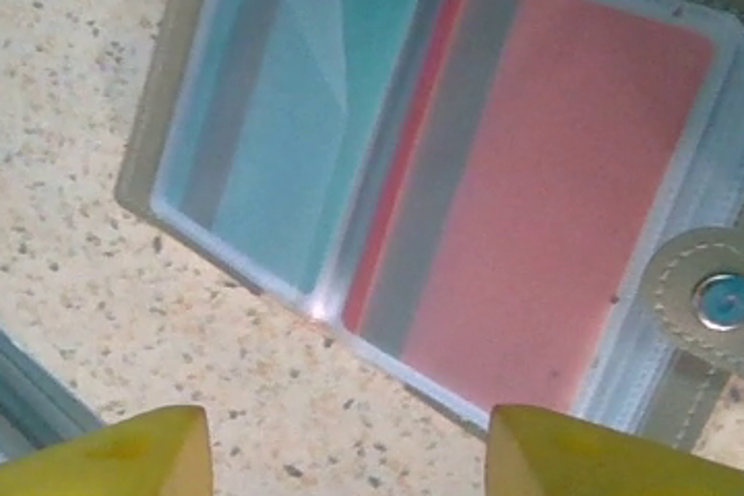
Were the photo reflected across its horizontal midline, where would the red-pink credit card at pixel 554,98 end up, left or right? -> Right.
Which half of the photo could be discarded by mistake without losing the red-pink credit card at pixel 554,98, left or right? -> Left.
